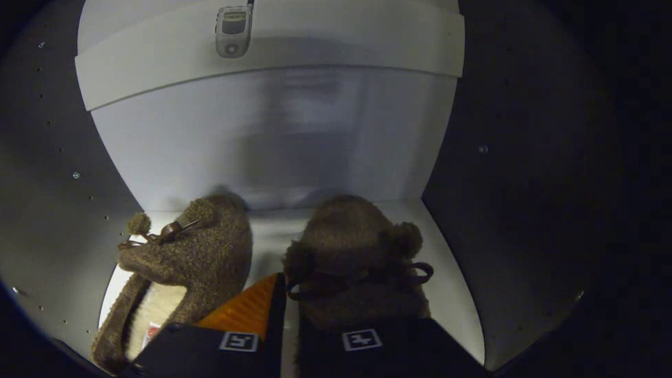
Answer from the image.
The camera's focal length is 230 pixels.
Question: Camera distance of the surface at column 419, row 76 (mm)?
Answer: 152

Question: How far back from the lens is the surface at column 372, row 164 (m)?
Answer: 0.213

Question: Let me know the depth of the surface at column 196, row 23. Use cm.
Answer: 9.2

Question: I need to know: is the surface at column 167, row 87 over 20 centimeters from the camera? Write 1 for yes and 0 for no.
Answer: 0

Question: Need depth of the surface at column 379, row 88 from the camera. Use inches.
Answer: 6.2

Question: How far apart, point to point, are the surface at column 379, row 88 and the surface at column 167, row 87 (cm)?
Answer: 16.7

